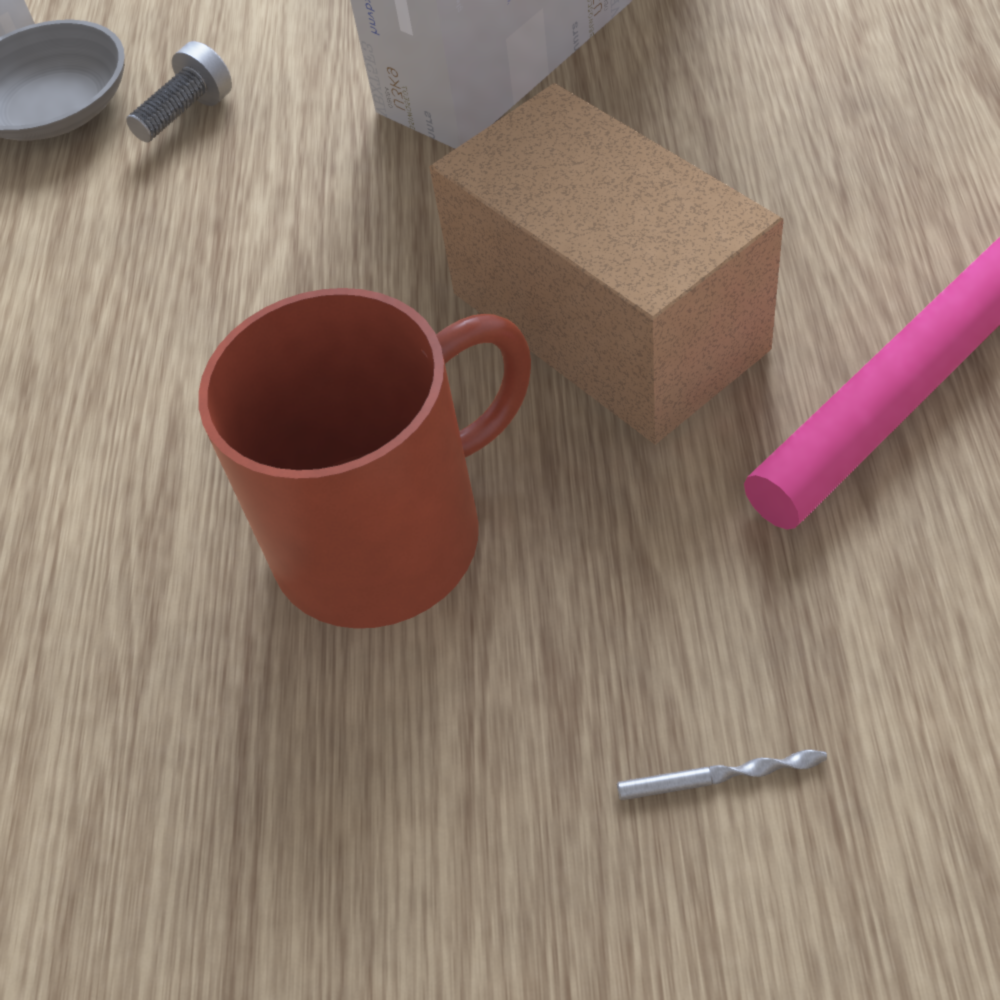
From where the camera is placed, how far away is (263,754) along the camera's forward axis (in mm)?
443

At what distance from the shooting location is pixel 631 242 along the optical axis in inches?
18.34

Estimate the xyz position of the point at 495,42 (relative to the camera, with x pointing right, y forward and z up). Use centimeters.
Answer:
(-0.2, 59.5, 21.1)

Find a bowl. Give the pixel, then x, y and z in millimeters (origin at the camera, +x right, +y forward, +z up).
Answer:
(56, 77), at (-233, 679, 222)

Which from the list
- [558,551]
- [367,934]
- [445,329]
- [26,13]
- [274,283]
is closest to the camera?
[367,934]

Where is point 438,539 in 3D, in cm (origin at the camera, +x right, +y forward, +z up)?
(-2.1, 44.6, -1.4)

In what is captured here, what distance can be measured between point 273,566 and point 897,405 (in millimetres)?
235

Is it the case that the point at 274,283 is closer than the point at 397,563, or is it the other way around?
the point at 397,563

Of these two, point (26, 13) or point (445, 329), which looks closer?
point (445, 329)

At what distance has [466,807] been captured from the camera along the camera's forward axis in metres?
0.424

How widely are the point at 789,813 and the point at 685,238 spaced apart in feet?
0.664

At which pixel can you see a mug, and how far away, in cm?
[340, 410], 48.6 cm

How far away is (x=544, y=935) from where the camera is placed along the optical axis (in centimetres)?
39.7

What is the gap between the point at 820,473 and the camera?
458 mm

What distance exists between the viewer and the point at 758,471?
1.514 ft

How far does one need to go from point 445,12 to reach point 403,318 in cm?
19.5

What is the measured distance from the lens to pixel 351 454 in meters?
0.508

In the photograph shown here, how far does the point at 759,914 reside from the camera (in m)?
0.393

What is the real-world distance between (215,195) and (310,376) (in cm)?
19.2
